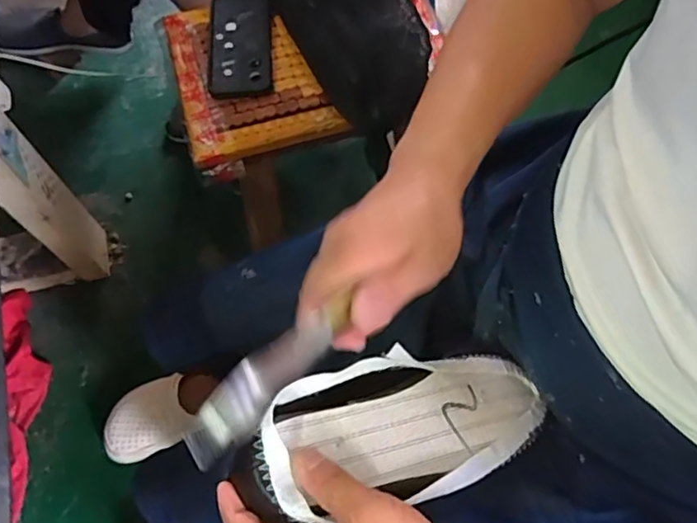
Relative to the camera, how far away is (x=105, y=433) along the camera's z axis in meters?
0.942

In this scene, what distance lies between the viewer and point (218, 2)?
0.751 meters

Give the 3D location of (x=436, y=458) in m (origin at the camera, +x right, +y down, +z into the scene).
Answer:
(0.059, 0.131, 0.388)

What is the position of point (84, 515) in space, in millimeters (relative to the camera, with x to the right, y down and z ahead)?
(-437, 420, 957)

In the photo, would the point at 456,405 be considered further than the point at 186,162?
No

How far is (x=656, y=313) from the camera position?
317 millimetres

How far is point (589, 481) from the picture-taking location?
40.9cm

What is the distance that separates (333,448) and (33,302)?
0.878 metres

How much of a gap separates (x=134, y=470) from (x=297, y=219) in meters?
0.521

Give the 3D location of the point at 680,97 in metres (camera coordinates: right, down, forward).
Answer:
(0.175, -0.086, 0.303)

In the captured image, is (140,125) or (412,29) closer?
(412,29)

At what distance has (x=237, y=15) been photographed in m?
0.747

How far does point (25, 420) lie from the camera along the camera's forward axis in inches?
39.56

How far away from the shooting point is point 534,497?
1.376 feet

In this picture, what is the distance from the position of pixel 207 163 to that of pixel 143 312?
20.60 inches

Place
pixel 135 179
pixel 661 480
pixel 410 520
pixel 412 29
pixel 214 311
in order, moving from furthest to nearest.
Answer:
pixel 135 179 → pixel 412 29 → pixel 214 311 → pixel 661 480 → pixel 410 520

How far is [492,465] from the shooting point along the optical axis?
0.396 meters

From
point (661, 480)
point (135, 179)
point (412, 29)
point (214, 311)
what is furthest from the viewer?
point (135, 179)

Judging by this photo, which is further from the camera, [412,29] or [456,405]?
[412,29]

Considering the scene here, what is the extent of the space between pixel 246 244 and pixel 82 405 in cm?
41.5

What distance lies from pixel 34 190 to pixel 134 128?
0.501 metres

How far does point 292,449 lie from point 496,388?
168 millimetres

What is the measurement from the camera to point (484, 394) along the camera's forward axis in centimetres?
43.1
